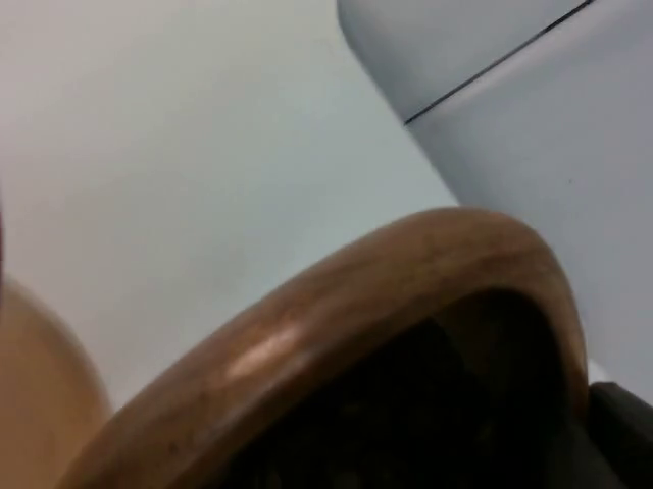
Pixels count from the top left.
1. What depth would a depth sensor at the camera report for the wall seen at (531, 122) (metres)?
0.484 metres
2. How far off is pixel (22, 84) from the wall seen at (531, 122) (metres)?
0.355 metres
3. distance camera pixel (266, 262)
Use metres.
0.417 metres
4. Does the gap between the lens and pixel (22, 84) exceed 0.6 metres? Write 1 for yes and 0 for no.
0
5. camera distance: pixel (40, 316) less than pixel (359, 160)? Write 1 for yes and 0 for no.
1
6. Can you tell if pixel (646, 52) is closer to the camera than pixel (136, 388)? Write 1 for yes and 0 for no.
0
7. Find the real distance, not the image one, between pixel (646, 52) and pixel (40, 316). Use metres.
0.400 metres
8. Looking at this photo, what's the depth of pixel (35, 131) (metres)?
0.355 metres
